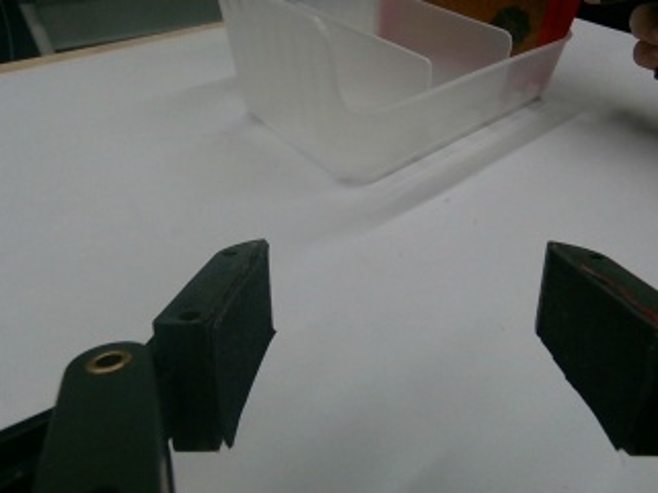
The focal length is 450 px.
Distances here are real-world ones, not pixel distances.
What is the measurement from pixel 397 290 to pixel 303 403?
0.069 m

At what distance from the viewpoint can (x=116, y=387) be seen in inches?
2.49

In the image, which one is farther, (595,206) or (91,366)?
(595,206)

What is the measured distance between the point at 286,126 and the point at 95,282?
141 mm

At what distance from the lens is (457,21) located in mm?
302

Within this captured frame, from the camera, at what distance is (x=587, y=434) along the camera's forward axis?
0.159m

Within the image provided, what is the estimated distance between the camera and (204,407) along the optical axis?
0.072 meters

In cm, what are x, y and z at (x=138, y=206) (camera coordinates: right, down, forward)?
(-10.3, -2.2, 25.2)

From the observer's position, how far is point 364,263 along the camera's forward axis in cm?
22.1

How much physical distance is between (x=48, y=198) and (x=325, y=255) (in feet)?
0.521

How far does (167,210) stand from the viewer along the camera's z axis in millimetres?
249

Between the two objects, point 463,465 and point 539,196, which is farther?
point 539,196

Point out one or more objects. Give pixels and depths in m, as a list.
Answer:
- tray (379,93): 0.281 m

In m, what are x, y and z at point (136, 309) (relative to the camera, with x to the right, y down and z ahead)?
(-0.084, 0.027, 0.202)

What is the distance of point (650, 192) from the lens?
0.869 feet

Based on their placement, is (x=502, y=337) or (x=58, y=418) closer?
(x=58, y=418)

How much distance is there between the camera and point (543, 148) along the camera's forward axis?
0.297 metres

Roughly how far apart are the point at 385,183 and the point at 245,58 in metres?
0.116
